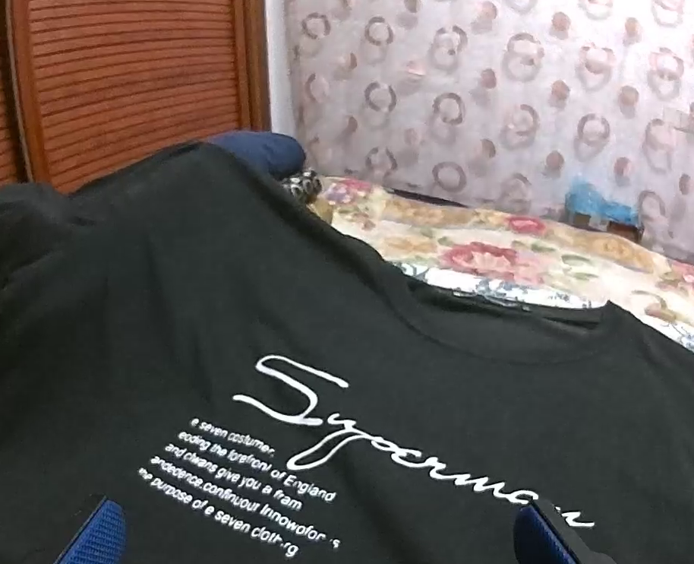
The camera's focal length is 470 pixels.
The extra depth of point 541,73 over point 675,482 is 1549 mm.
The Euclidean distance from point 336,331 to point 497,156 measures 1884 mm.
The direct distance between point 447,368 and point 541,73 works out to 1902 mm.
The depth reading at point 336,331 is 299 mm.
